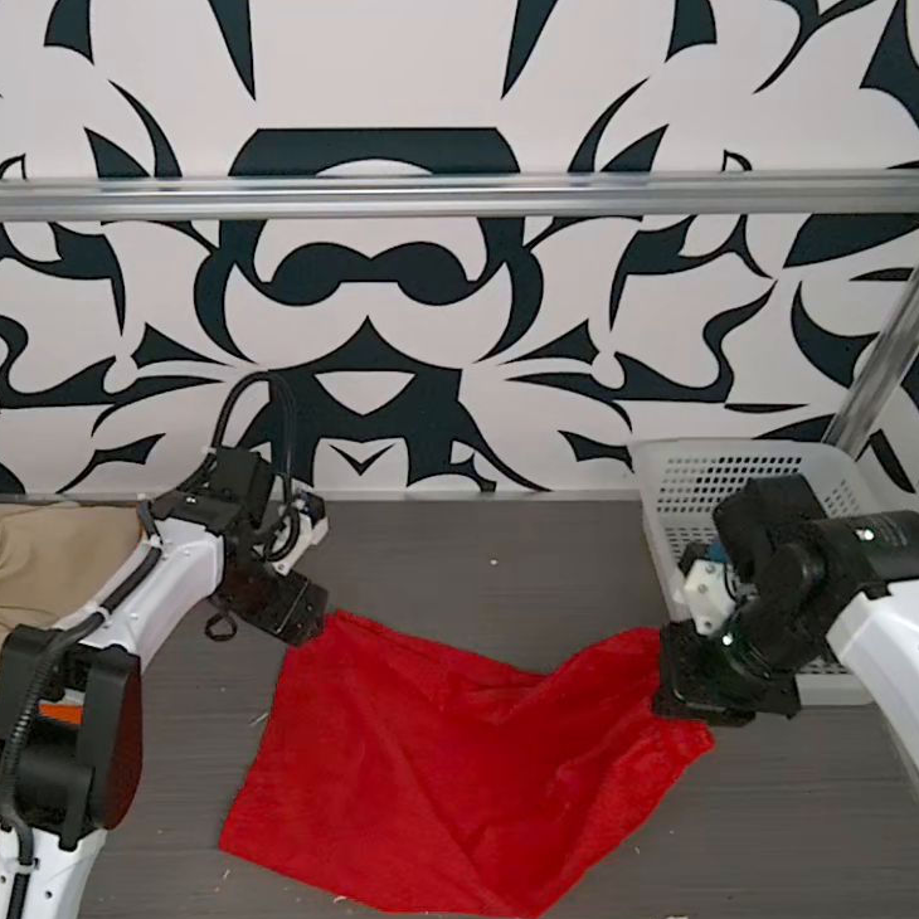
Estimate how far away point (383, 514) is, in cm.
123.3
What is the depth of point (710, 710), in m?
0.705
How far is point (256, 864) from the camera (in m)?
0.921
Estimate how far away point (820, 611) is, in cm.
56.4
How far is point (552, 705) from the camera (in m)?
0.913
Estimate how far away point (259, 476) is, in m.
0.899
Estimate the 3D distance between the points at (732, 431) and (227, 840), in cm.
81.0
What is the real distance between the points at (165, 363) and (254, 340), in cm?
11.2
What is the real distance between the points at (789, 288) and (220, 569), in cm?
74.3
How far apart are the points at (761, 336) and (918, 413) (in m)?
0.195
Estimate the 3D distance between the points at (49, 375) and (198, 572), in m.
0.511
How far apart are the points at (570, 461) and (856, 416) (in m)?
0.344
